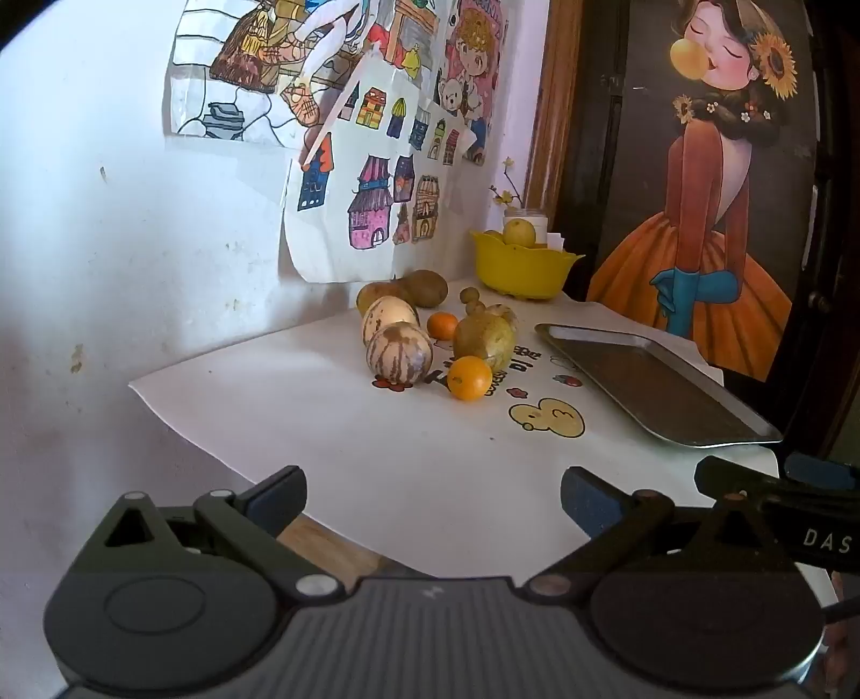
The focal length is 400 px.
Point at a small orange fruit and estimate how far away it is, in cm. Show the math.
Pixel: (469, 378)
Edge pixels: (456, 398), (481, 360)
Apparent size = sqrt((481 - 456)**2 + (398 - 360)**2) = 45 px
Physical size ~ 3.4 cm
Depth = focal length * physical size / apparent size = 400 * 3.4 / 45 = 30.2 cm
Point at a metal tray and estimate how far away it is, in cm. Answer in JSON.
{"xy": [656, 390], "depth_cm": 39.0}
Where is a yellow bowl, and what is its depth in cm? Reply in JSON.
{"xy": [519, 266], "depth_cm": 64.4}
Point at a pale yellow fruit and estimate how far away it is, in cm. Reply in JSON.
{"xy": [519, 233], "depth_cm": 60.9}
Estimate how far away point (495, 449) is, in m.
0.249
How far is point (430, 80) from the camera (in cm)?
44.1
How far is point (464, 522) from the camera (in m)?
0.185
